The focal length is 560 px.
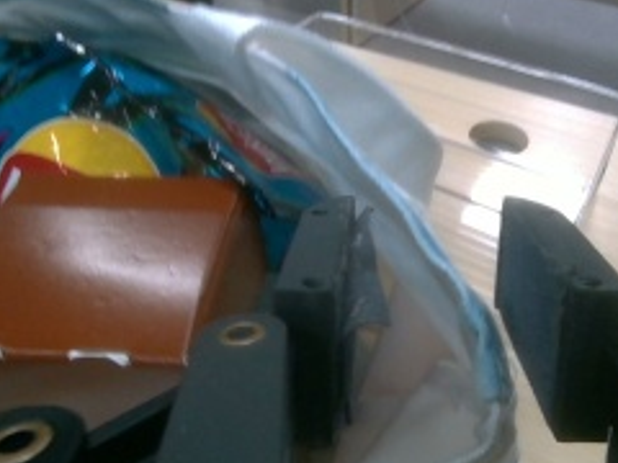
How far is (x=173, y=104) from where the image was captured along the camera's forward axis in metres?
0.177

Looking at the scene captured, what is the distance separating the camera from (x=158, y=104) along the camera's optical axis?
17.8cm

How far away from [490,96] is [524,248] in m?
0.450

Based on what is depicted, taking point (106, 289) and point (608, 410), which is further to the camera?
point (106, 289)

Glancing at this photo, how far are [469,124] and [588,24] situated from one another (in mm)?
1934

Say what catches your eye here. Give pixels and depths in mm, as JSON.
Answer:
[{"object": "brown box", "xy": [91, 268], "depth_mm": 154}]

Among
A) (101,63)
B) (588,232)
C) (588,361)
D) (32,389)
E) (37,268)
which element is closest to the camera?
(588,361)

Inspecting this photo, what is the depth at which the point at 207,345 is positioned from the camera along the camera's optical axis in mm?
68

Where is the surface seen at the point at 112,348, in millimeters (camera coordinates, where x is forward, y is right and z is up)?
(122, -40, -24)

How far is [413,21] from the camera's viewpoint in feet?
6.772

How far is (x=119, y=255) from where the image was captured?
15.6 centimetres

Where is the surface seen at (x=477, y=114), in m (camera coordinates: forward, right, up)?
(0.476, 0.149, 0.103)

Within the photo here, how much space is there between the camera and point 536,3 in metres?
2.138

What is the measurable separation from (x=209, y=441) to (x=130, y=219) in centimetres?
12.1

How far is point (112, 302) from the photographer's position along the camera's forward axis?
0.477ft

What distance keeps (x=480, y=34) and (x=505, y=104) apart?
166.5 cm

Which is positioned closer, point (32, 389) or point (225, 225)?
point (32, 389)

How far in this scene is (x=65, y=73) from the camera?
0.188m
